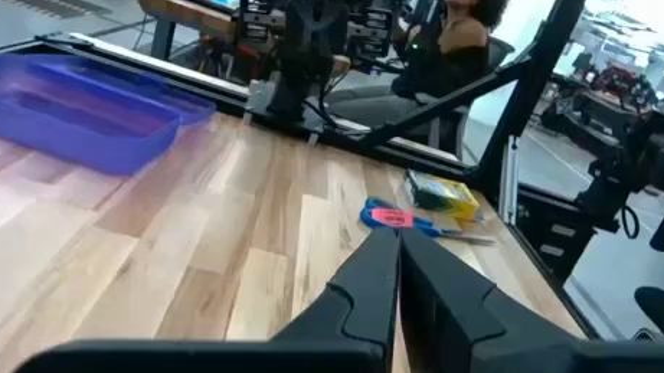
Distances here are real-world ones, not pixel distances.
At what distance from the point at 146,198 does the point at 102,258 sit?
0.100 meters

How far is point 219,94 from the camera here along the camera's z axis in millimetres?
787

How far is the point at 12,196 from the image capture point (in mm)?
393

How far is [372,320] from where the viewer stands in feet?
0.207

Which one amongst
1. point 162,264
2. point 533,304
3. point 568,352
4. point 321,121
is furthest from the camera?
point 321,121

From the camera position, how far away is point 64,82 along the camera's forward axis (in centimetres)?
55.9

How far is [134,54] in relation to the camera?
2.737 feet

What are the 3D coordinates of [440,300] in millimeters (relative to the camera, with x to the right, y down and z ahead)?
(16, 17, 70)

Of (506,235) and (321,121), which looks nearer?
(506,235)

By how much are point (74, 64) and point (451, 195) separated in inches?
22.50

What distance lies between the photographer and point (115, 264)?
360 mm

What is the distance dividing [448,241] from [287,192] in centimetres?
20.8

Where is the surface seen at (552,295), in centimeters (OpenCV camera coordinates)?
(25.7, 12.8, 53.1)

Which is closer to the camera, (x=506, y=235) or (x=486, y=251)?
(x=486, y=251)

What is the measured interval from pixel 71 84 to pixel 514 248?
1.941 feet

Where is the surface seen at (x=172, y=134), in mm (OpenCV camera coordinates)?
(-184, -60, 549)

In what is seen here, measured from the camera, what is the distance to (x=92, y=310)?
317mm

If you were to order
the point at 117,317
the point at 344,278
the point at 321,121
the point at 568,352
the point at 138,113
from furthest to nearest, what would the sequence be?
1. the point at 321,121
2. the point at 138,113
3. the point at 117,317
4. the point at 344,278
5. the point at 568,352

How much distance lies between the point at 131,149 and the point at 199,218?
97 millimetres

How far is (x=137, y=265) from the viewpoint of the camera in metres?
0.368

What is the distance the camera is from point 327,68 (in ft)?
2.305

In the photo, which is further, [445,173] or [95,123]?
[445,173]

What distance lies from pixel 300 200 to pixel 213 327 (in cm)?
23.5
